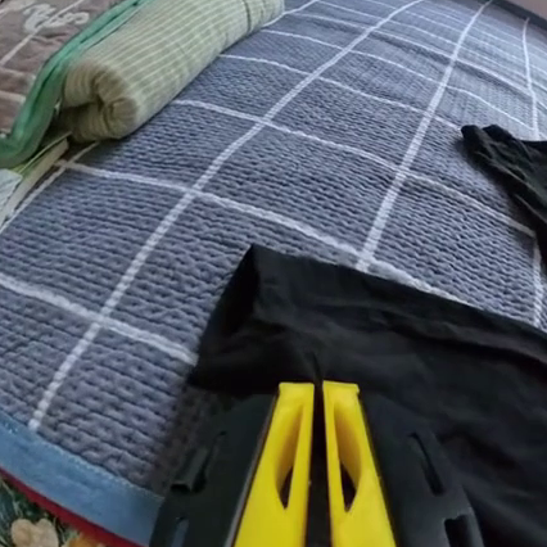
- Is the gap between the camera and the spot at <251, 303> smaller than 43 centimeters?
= Yes.
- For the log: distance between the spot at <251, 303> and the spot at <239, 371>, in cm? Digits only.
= 5.1
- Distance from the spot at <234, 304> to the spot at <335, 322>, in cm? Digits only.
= 7.0
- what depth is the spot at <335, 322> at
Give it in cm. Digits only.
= 24.1
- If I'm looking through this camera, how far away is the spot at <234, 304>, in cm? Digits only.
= 24.8
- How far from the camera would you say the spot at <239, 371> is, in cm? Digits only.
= 21.8
